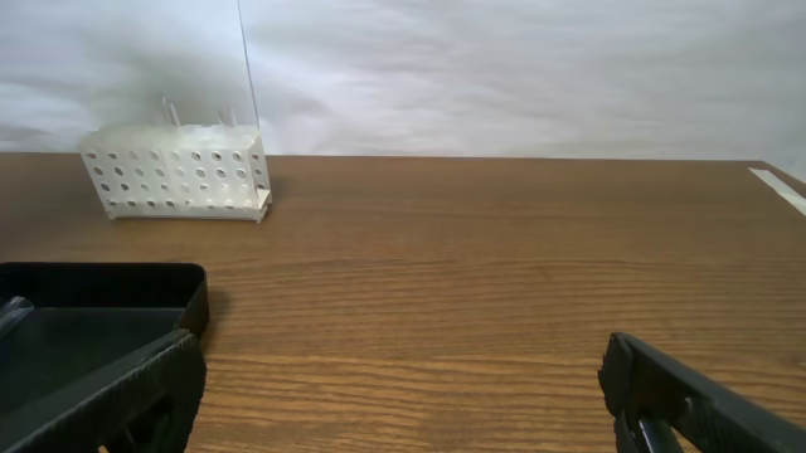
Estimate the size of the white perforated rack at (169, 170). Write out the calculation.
Actual size: about 18.6 cm
Opposite edges: (88, 170), (265, 173)
Size in pixels = sqrt((265 - 88)^2 + (173 - 170)^2) = 177 px
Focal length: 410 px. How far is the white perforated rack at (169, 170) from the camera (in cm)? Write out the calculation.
Distance from the camera = focal length * actual size / size in pixels = 410 * 18.6 / 177 = 43.1 cm
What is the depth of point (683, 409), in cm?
7.0
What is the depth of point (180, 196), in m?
0.46
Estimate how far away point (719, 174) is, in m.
0.59
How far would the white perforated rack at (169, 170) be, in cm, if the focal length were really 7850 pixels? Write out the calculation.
Distance from the camera = focal length * actual size / size in pixels = 7850 * 18.6 / 177 = 824.9 cm
